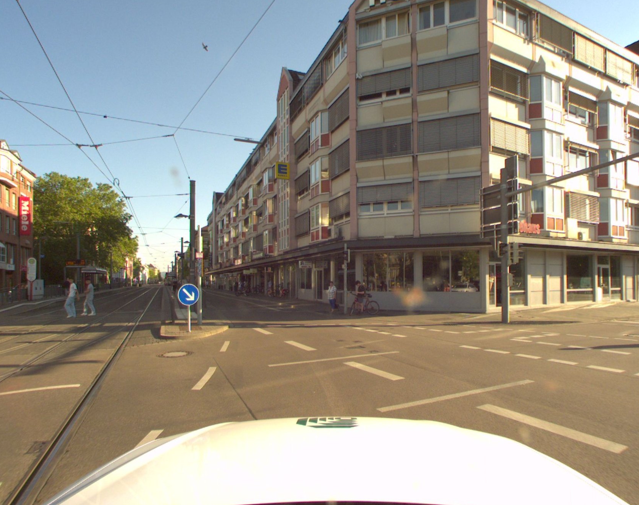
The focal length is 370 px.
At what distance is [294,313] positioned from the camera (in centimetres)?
1780

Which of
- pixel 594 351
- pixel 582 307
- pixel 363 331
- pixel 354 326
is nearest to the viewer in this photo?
pixel 594 351

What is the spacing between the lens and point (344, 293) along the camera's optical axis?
60.4 feet

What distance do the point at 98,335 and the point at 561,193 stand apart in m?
24.1

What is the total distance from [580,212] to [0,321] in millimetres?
29712

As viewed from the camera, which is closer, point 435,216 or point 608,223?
point 435,216

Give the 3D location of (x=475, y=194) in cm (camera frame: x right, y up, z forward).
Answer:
(753, 275, 1808)

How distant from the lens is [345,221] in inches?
874

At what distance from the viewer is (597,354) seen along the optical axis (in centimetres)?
748

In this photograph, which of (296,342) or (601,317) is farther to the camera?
(601,317)

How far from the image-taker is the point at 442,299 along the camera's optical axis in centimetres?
1897

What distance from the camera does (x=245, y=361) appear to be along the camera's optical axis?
696 centimetres

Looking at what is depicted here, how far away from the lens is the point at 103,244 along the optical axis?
70189 millimetres

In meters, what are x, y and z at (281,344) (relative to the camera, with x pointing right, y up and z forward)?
(-0.92, -2.22, 8.92)

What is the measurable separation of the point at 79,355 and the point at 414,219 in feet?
51.5

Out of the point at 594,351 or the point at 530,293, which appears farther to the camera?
the point at 530,293

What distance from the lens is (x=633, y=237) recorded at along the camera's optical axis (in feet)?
82.1

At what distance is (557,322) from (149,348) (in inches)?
567

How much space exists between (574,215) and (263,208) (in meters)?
28.9

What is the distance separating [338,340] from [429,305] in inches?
430

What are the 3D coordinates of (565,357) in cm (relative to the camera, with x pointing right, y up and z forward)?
(485, -206, 713)

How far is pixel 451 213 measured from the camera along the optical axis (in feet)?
60.9

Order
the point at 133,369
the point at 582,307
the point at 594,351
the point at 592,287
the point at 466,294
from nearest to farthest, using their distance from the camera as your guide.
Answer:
the point at 133,369, the point at 594,351, the point at 466,294, the point at 582,307, the point at 592,287
